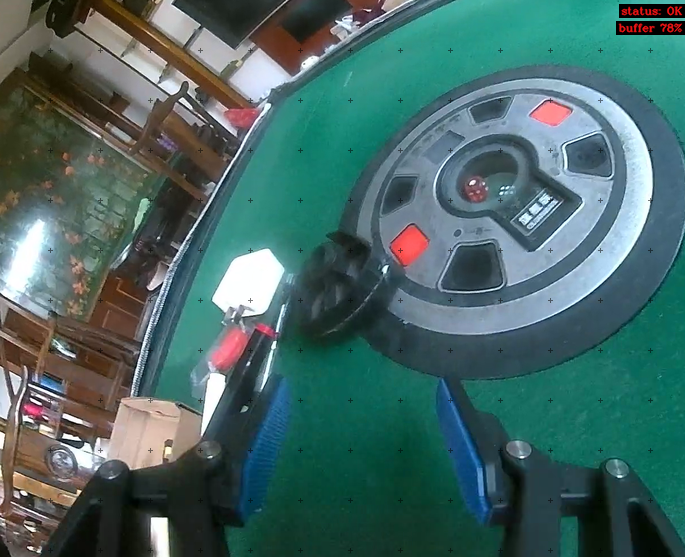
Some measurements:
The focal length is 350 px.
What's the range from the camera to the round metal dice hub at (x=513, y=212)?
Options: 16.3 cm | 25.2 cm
16.3 cm
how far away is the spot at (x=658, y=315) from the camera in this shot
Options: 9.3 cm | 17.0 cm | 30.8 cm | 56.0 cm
9.3 cm
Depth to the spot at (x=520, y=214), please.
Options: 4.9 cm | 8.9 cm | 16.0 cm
16.0 cm
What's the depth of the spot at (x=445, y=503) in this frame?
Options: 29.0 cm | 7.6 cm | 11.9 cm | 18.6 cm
11.9 cm
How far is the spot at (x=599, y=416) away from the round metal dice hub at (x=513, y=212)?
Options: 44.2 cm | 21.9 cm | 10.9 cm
10.9 cm
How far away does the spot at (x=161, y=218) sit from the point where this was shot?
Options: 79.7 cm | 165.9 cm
165.9 cm
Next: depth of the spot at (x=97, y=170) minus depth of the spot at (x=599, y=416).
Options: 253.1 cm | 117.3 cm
253.1 cm
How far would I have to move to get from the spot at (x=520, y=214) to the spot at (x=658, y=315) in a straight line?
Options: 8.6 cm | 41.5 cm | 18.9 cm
8.6 cm
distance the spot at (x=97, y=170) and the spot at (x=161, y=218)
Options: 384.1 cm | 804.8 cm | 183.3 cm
183.3 cm
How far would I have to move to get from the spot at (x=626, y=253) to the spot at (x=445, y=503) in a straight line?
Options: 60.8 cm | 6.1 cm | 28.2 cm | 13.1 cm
13.1 cm
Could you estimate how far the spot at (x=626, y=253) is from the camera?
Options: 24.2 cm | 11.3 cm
11.3 cm
